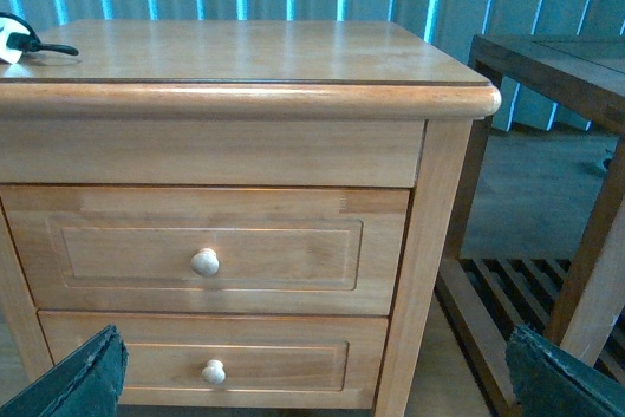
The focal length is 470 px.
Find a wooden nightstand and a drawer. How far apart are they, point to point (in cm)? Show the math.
Wooden nightstand: at (227, 190), depth ≈ 41.8 cm
Drawer: at (98, 248), depth ≈ 44.9 cm
Offset in the image plane ≈ 13.6 cm
Depth offset = 44.9 - 41.8 = 3.1 cm
Straight-line distance = √(offset in the image plane² + depth offset²) = √(13.6² + 3.1²) = 13.9 cm
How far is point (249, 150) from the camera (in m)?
0.401
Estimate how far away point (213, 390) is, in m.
0.555
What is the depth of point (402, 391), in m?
0.567
